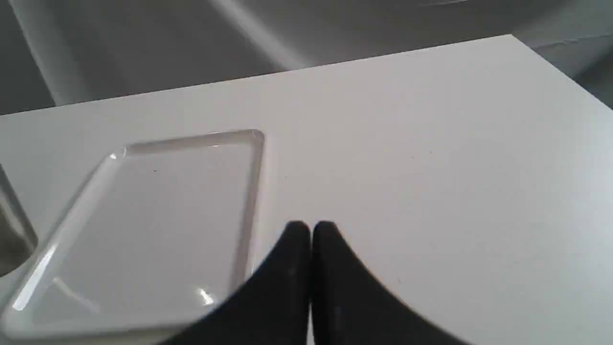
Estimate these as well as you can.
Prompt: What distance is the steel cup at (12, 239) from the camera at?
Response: roughly 14.7 in

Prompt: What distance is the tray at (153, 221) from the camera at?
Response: roughly 16.2 in

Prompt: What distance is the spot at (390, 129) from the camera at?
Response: roughly 19.9 in

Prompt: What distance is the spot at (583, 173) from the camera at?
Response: roughly 16.0 in

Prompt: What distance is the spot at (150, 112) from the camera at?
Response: roughly 23.9 in

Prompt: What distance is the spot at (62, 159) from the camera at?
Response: roughly 20.5 in

